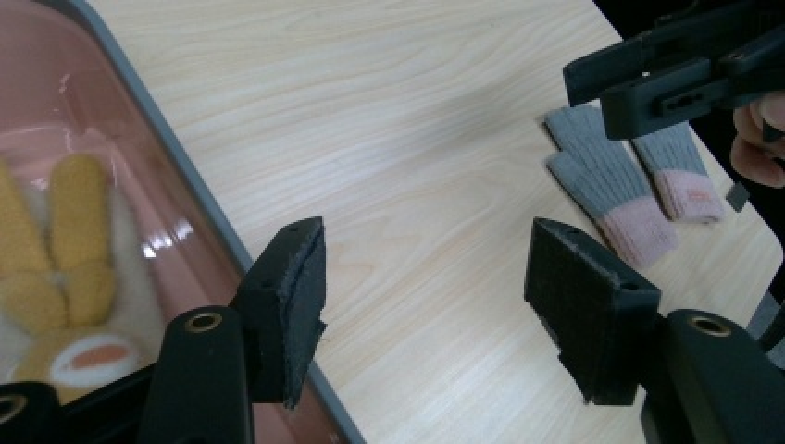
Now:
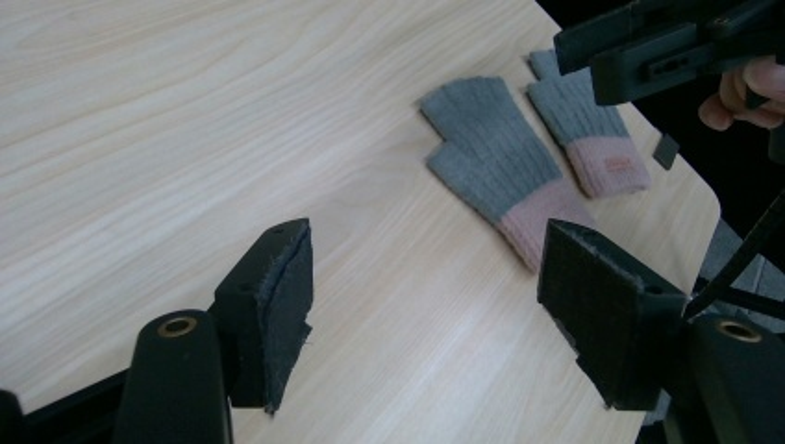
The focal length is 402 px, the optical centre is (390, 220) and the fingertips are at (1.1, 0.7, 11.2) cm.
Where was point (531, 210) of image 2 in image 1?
[627, 214]
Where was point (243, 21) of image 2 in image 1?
[423, 34]
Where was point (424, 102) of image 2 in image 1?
[548, 117]
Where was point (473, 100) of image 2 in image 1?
[585, 123]
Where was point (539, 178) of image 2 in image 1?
[633, 192]
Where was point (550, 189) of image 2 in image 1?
[642, 202]
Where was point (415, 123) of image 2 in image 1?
[539, 132]
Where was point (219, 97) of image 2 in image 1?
[405, 86]
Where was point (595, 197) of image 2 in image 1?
[676, 218]
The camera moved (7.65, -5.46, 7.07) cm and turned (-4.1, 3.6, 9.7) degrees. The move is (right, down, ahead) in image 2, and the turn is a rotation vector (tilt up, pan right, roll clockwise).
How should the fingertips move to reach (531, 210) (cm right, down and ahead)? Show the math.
Same point in image 1: (627, 214)
Lens distortion: small
Corrected for the turn = (627, 214) rotated by (4.1, -3.6, -9.7) degrees = (589, 149)
Shift in y = 149 - 210 = -61 px
Pixels from centre = 149 - 220 = -71 px
Depth = (focal length * move down - pixels from centre * move ahead) / shift = (402 * (-5.46) - (-71) * 7.07) / (-61) = (-2194.92 - (-501.97)) / (-61) = -1692.95 / (-61) = 27.8 cm
Right of the camera = (x - centre x) * depth / focal length = (531 - 390) * 27.8 / 402 = 9.8 cm
Down from the camera = (y - centre y) * depth / focal length = (210 - 220) * 27.8 / 402 = -0.7 cm
From the fingertips = (right, down, depth) - fingertips = (9.8, -0.7, 27.8) - (1.1, 0.7, 11.2) = (8.7, -1.4, 16.6) cm
Between the fingers? no
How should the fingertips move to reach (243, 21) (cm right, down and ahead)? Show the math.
Same point in image 1: (423, 34)
Lens distortion: small
Corrected for the turn = (423, 34) rotated by (4.1, -3.6, -9.7) degrees = (363, -3)
Shift in x = 363 - 243 = 120 px
Pixels from centre = 363 - 390 = -27 px
Depth = (focal length * move right - pixels from centre * move ahead) / shift = (402 * 7.65 - (-27) * 7.07) / 120 = (3075.3 - (-190.89)) / 120 = 3266.19 / 120 = 27.2 cm
Right of the camera: about -10.1 cm
Down from the camera: about -13.6 cm
From the fingertips = (right, down, depth) - fingertips = (-10.1, -13.6, 27.2) - (1.1, 0.7, 11.2) = (-11.2, -14.3, 16.0) cm
Between the fingers? no
